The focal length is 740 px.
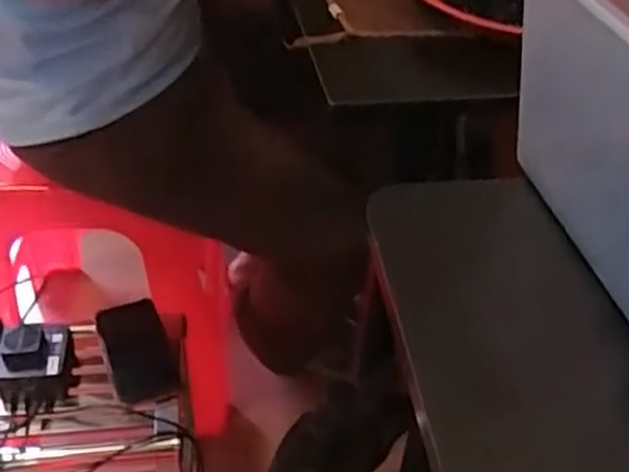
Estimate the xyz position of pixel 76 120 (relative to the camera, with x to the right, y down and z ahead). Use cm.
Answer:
(-25.9, -12.6, 82.9)

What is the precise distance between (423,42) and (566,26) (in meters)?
0.24

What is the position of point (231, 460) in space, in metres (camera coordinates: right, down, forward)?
(-0.134, 0.362, 1.204)

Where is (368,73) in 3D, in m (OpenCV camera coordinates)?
(0.049, -0.146, 0.666)

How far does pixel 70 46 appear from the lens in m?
0.82

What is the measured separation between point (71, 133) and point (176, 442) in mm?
359

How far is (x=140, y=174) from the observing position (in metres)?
0.89

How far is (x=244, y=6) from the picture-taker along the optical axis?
1020 mm

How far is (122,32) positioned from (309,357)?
0.54 metres

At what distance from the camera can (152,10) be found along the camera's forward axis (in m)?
0.90

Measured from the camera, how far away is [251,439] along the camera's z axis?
4.005 feet

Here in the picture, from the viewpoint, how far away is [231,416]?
122.6cm

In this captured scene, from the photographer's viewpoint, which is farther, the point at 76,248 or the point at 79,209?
the point at 76,248

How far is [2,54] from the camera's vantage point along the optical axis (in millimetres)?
804

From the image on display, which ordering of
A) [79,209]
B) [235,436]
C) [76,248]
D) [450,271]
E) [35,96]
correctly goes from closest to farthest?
[450,271]
[35,96]
[79,209]
[235,436]
[76,248]

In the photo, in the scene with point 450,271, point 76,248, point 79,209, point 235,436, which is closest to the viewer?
point 450,271

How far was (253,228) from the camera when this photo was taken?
96.1cm

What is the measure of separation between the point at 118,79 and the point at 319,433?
1.563 ft

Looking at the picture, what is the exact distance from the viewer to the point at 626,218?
40.5 cm

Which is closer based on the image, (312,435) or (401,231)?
(401,231)

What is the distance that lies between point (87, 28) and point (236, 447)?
69.7 cm

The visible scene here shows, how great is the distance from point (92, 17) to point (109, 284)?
82.3 cm

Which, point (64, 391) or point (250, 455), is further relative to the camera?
point (250, 455)
